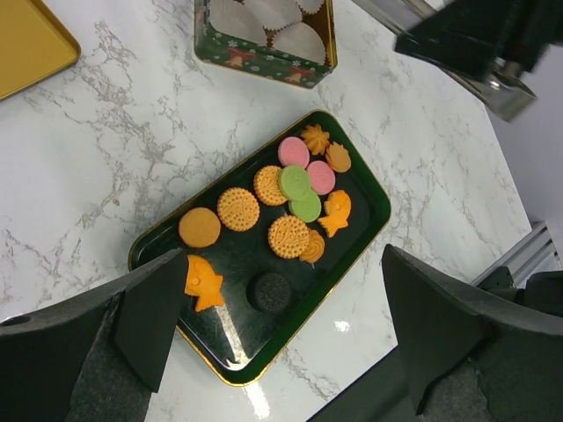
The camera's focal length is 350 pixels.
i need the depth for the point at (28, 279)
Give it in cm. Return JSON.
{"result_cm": 28.5}

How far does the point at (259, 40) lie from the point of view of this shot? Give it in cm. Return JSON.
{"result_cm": 41.1}

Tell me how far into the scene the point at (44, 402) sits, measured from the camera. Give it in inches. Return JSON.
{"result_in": 2.6}

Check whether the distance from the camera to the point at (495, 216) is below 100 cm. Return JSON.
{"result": true}

